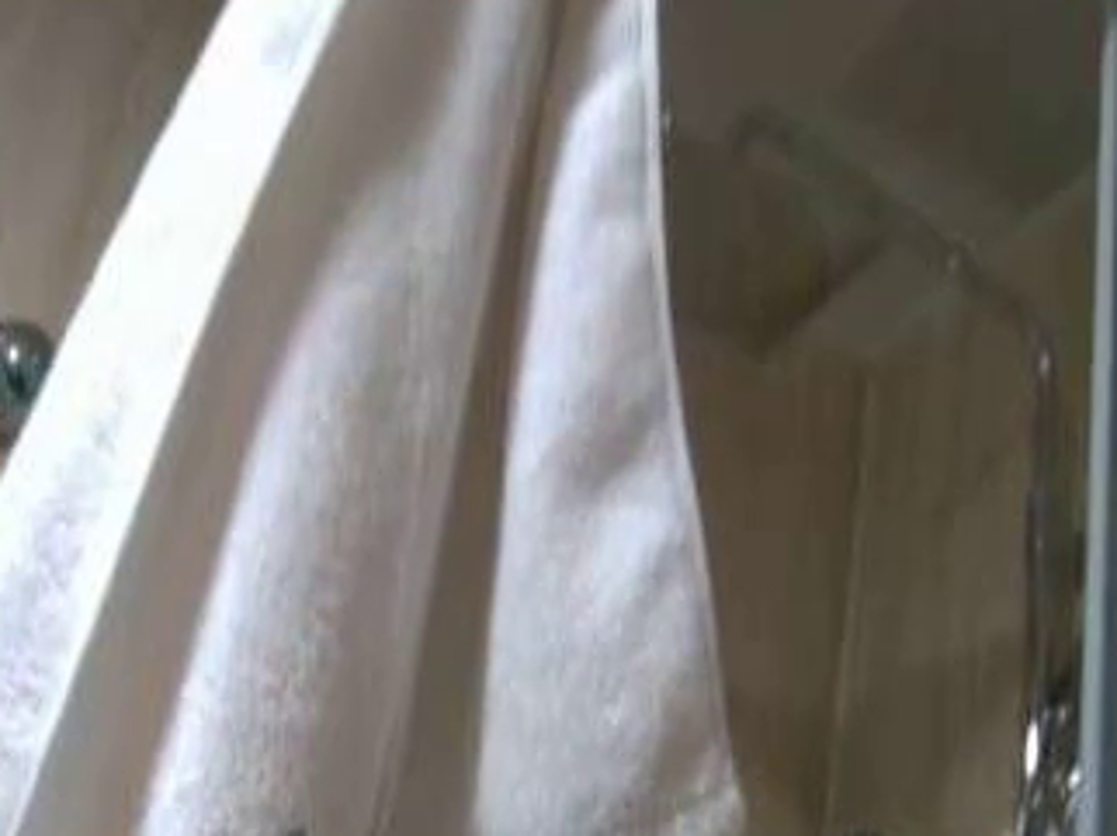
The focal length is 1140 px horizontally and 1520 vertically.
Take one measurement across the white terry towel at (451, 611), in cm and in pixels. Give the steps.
Actual size: about 26.2 cm
Edges: (28, 426), (724, 730)
Apparent size = sqrt((724 - 28)^2 + (730 - 426)^2) = 759 px
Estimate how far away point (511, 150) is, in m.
0.511
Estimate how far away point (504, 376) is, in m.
0.494
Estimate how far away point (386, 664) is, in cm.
43.5
